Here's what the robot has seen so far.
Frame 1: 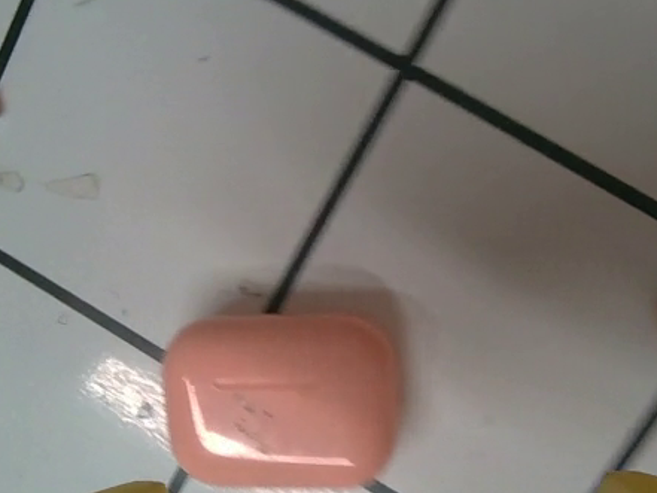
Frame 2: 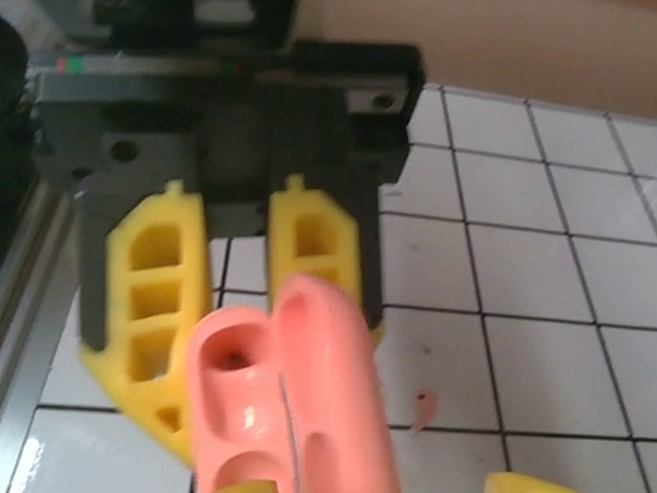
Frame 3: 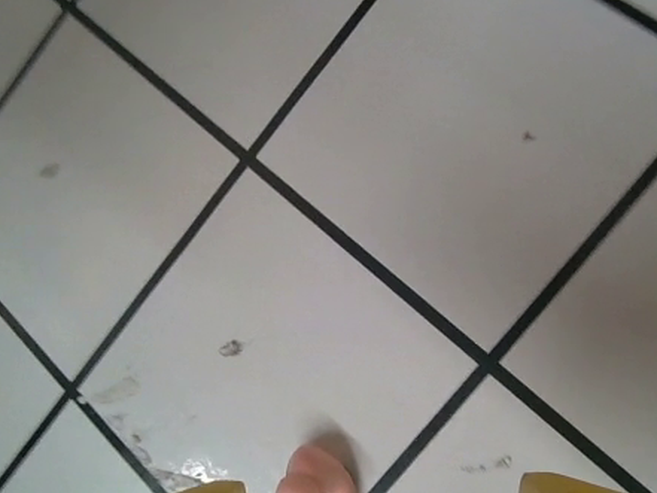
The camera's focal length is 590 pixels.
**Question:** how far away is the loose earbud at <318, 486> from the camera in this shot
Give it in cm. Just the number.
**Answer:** 15.7

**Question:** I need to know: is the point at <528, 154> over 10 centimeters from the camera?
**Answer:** Yes.

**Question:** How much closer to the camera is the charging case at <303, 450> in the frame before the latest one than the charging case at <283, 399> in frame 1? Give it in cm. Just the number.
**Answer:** 2.8

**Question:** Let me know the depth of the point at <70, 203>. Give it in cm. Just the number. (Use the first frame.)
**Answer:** 17.0

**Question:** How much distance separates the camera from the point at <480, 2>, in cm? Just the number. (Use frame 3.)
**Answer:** 17.7

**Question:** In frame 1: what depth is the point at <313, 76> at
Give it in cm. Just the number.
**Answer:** 15.5

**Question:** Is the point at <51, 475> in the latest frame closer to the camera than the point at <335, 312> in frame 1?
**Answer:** No.

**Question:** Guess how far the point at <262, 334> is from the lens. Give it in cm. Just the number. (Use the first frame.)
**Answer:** 14.3

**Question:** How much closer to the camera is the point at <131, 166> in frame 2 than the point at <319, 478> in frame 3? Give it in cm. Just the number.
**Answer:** 2.5

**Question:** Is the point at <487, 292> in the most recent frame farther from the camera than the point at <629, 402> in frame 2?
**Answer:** No.

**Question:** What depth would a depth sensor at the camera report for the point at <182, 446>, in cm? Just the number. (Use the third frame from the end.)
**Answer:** 14.6

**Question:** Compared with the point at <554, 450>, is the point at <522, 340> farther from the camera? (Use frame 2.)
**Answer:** Yes.

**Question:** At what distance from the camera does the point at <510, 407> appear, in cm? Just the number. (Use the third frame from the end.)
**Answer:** 14.9

